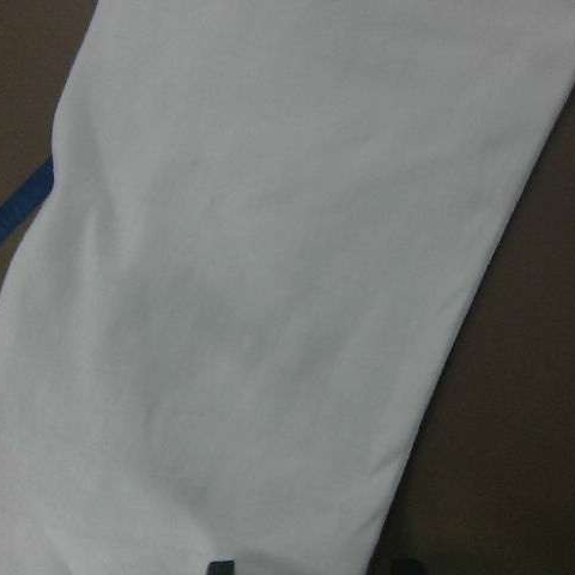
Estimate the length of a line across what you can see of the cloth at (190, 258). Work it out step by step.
Actual size ≈ 13.6 cm
Opposite edges: (42, 208), (449, 347)
Apparent size = √((449 - 42)² + (347 - 208)²) = 430 px
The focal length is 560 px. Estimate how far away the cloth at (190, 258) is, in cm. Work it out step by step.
Depth = focal length · actual size / apparent size = 560 · 13.6 / 430 = 17.7 cm
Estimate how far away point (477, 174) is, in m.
0.175
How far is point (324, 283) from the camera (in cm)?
17.2
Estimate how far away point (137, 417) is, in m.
0.168
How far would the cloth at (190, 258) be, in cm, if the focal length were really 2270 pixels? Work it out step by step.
Depth = focal length · actual size / apparent size = 2270 · 13.6 / 430 = 71.8 cm
